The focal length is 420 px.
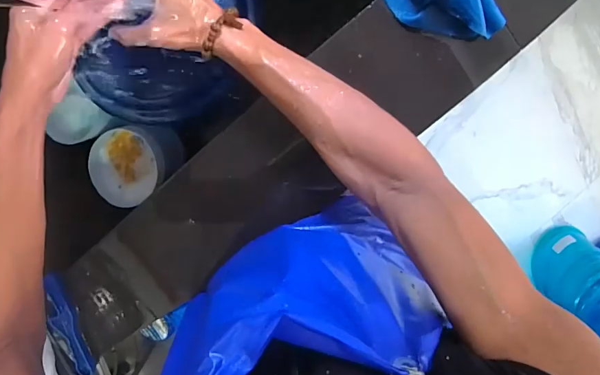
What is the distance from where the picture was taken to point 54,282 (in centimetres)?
56.5

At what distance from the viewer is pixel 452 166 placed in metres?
1.369

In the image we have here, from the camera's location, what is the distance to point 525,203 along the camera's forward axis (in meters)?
1.337

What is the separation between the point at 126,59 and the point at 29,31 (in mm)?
138

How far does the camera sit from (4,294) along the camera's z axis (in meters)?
0.282

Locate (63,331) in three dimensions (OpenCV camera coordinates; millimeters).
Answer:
(-375, 237, 581)

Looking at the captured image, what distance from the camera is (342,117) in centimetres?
35.7

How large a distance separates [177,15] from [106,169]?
0.505m

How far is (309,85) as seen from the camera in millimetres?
371

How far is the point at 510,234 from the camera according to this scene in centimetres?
137.8

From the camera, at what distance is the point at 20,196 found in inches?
11.42

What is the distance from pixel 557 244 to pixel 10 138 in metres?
1.539

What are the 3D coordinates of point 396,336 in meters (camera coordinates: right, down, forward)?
(0.063, 0.088, 0.243)

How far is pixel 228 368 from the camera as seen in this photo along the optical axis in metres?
0.235

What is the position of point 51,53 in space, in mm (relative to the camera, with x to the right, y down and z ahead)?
(-180, -105, 266)
